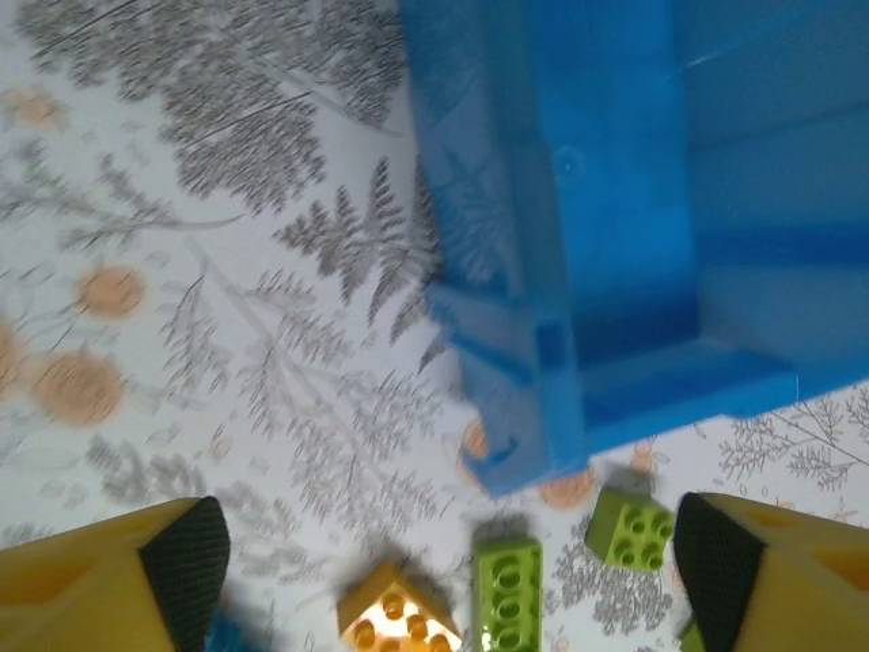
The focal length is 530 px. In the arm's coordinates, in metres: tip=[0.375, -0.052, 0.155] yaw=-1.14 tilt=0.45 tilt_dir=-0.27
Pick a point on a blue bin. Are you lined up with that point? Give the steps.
Blue bin: at (646, 166)
Spot straight below the gripper: (350, 373)
Error right in the picture ≈ 0.140 m
Error up in the picture ≈ 0.090 m
Picture right, in the arm's axes = (cos(yaw), sin(yaw)) = (cos(-1.14), sin(-1.14)) = (0.418, -0.909)
Picture up, in the arm's axes = (-sin(yaw), cos(yaw)) = (0.909, 0.418)
Move = error right * picture right + error up * picture up = 0.140 * (0.418, -0.909) + 0.090 * (0.909, 0.418) = (0.140, -0.090) m
New position = tip + move = (0.375, -0.052) + (0.140, -0.090) = (0.515, -0.142) m
Length of the move = sqrt(0.140^2 + (-0.090)^2) = 0.166 m
Lined up (within 0.02 m)? 0.166 >= 0.02, so no
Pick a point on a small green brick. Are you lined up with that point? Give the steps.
Small green brick: at (629, 535)
Spot straight below the gripper: (350, 373)
Error right in the picture ≈ 0.128 m
Error up in the picture ≈ -0.085 m
Picture right, in the arm's axes = (cos(yaw), sin(yaw)) = (cos(-1.14), sin(-1.14)) = (0.418, -0.909)
Picture up, in the arm's axes = (-sin(yaw), cos(yaw)) = (0.909, 0.418)
Move = error right * picture right + error up * picture up = 0.128 * (0.418, -0.909) + (-0.085) * (0.909, 0.418) = (-0.024, -0.152) m
New position = tip + move = (0.375, -0.052) + (-0.024, -0.152) = (0.351, -0.204) m
Length of the move = sqrt((-0.024)^2 + (-0.152)^2) = 0.154 m
Lined up (within 0.02 m)? 0.154 >= 0.02, so no
